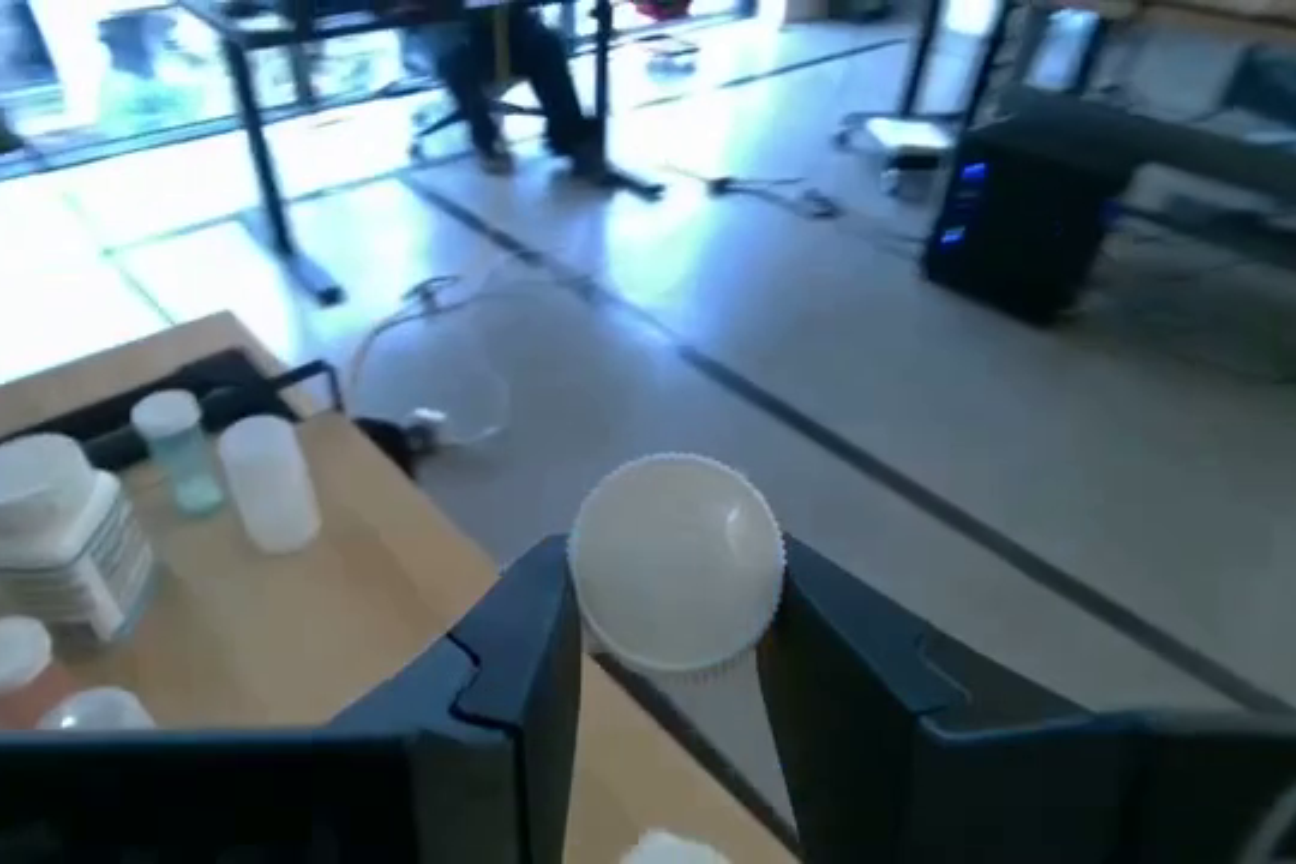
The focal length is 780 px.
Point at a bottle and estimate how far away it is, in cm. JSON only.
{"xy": [166, 411], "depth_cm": 36.4}
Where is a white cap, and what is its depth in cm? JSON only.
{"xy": [1, 656], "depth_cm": 25.3}
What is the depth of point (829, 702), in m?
0.074
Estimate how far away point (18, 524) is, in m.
0.281
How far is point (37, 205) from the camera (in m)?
2.721
